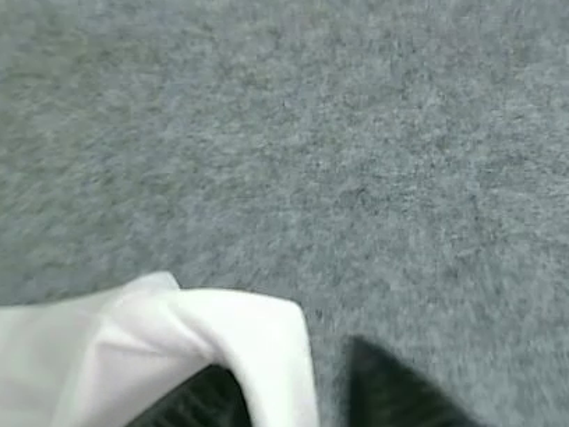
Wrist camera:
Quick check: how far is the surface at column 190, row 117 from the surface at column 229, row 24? About 6.6 centimetres.
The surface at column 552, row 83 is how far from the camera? About 28.6 centimetres.
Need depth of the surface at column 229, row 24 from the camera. About 33.2 centimetres.
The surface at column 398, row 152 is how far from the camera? About 27.2 centimetres.
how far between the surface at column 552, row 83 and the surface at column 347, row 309 About 15.2 centimetres.
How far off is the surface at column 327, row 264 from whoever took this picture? About 24.2 centimetres.
